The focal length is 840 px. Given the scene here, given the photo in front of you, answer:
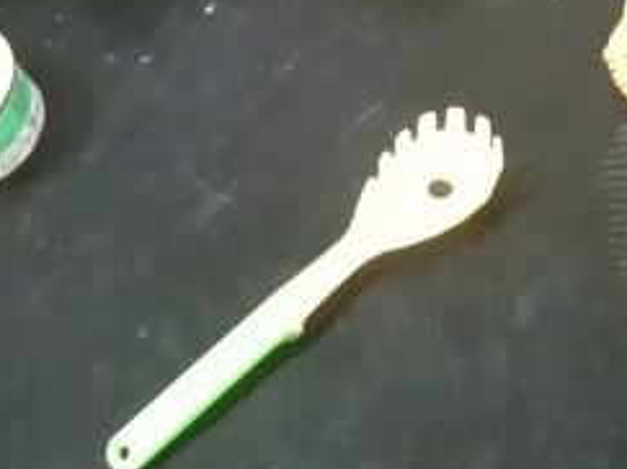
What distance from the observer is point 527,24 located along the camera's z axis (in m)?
0.334

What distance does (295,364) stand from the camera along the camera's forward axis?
0.294 metres

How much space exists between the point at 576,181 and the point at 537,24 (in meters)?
0.070

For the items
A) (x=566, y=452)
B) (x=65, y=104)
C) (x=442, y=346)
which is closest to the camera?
(x=566, y=452)

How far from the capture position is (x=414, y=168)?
0.312 m

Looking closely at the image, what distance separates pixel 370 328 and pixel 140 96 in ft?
0.473

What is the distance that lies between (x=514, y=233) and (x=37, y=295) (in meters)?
0.181

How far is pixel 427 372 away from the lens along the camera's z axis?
0.935 ft

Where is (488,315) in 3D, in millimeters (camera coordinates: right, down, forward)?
(58, 27, 289)

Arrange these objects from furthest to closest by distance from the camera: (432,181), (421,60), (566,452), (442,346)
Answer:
(421,60)
(432,181)
(442,346)
(566,452)

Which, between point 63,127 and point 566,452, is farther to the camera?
point 63,127

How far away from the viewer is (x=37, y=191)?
344 mm

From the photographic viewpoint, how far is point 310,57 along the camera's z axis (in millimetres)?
346

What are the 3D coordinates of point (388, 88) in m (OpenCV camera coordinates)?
(0.029, -0.058, 0.334)

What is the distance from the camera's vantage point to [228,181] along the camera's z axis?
32.9 cm

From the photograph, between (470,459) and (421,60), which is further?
(421,60)

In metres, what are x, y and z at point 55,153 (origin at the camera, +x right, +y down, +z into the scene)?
(-0.111, -0.035, 0.350)

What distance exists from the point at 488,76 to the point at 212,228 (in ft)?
0.398

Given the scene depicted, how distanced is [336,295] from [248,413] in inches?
2.03

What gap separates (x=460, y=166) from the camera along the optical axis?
30.9cm

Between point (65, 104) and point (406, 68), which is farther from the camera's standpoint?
point (65, 104)

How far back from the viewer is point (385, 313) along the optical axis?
11.65 inches

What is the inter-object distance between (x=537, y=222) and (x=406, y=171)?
0.049 meters
